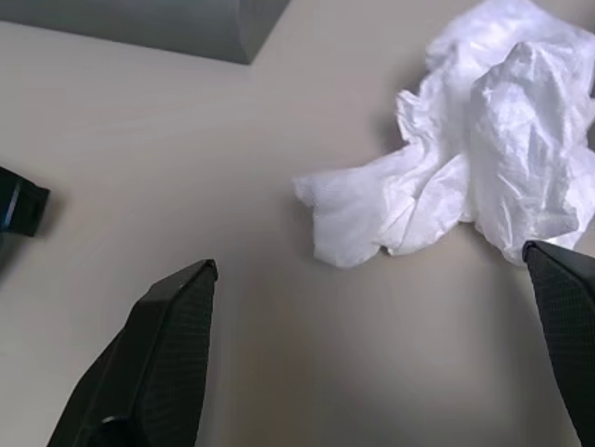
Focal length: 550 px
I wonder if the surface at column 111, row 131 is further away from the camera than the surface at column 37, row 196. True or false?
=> true
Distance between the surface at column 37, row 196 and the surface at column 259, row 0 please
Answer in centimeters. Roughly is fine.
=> approx. 9 cm
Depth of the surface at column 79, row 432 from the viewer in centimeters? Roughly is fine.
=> approx. 8 cm
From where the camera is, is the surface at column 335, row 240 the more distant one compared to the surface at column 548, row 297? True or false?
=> true
